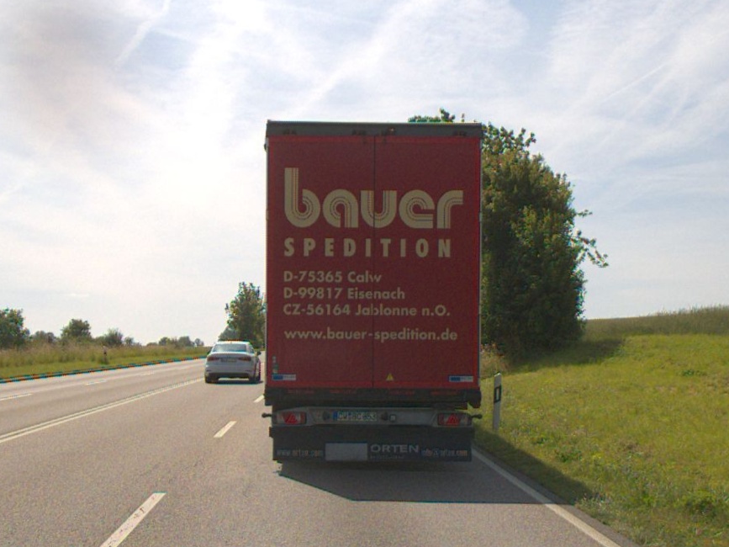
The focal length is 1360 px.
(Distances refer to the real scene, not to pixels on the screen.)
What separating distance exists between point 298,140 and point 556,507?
17.3 feet

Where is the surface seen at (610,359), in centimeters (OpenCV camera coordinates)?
(718, 241, 4007)

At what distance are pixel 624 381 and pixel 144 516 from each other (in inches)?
933

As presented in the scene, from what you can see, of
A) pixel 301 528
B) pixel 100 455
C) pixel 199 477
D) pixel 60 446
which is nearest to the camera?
pixel 301 528

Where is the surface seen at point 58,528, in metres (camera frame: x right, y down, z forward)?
(-2.44, 1.93, 10.66)

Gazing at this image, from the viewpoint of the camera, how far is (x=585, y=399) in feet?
98.0

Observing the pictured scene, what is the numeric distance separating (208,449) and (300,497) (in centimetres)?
552

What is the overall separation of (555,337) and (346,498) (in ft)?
105

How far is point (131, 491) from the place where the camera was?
526 inches

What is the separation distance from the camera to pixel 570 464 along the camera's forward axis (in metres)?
16.9

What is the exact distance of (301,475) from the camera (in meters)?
15.4

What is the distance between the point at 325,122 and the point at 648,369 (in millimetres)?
23619

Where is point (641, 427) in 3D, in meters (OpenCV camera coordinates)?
(4.71, 2.49, 23.21)

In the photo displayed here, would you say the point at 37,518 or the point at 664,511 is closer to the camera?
the point at 37,518

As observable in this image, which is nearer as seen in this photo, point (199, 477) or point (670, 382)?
point (199, 477)

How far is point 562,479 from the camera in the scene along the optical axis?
15.2 metres

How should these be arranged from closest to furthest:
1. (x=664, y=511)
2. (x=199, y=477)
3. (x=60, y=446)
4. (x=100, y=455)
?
(x=664, y=511), (x=199, y=477), (x=100, y=455), (x=60, y=446)

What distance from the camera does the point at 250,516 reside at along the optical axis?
1171 centimetres

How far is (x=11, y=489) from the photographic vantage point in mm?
13365

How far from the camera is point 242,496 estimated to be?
13175 millimetres

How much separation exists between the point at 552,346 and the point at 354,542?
34.6m

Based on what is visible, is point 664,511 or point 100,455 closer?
point 664,511

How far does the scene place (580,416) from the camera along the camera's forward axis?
26.0 meters
